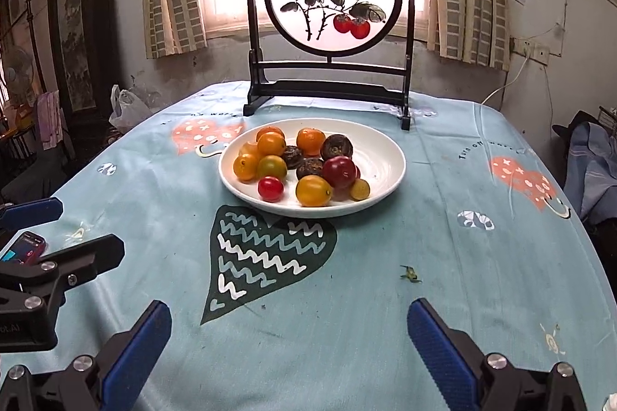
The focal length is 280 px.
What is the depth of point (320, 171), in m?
0.35
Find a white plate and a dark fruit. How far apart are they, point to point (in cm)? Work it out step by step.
White plate: at (378, 156), depth ≈ 40.6 cm
Dark fruit: at (337, 144), depth ≈ 35.6 cm
Offset in the image plane ≈ 7.1 cm
Depth offset = 40.6 − 35.6 = 5.0 cm
Distance = √(offset in the image plane² + depth offset²) = √(7.1² + 5.0²) = 8.7 cm
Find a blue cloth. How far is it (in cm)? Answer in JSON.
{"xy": [298, 391], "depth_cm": 18.5}
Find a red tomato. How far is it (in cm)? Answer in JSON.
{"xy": [270, 187], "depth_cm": 33.4}
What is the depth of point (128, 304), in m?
0.25
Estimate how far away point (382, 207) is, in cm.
34.0
